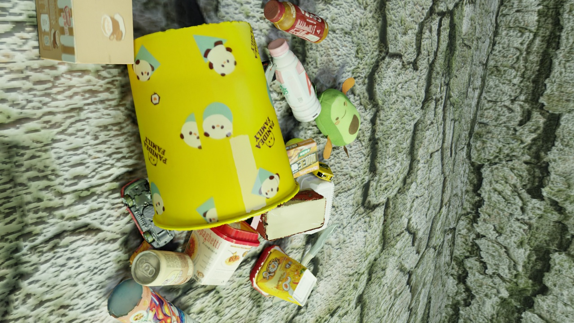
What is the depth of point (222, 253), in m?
0.74
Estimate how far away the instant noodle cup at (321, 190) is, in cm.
109.4
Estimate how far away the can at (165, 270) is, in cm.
71.3
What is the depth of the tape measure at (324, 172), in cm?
108.3
